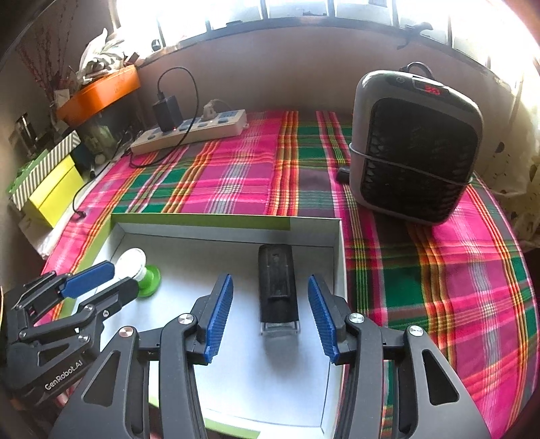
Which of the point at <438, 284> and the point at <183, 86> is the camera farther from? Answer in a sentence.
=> Of the point at <438, 284> and the point at <183, 86>, the one with the larger depth is the point at <183, 86>.
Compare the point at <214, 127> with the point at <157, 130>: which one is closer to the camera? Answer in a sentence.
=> Of the point at <214, 127> and the point at <157, 130>, the one in front from the camera's view is the point at <214, 127>.
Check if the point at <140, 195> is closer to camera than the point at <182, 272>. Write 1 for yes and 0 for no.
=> 0
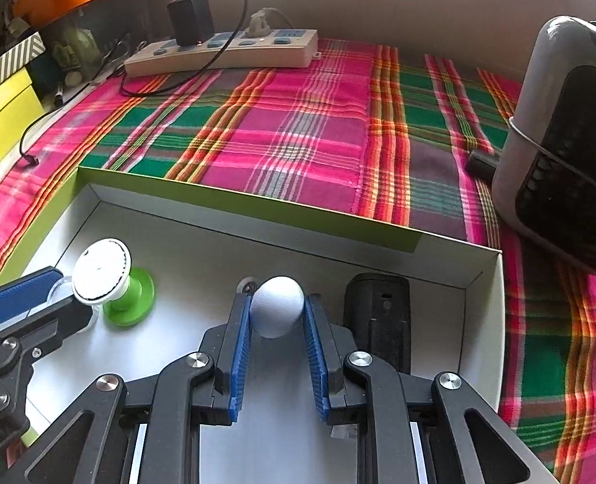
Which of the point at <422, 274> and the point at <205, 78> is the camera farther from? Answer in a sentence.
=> Of the point at <422, 274> and the point at <205, 78>, the one with the larger depth is the point at <205, 78>.
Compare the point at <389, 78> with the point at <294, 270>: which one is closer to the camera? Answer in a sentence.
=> Of the point at <389, 78> and the point at <294, 270>, the one in front from the camera's view is the point at <294, 270>.
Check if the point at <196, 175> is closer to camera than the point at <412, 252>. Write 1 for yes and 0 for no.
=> 0
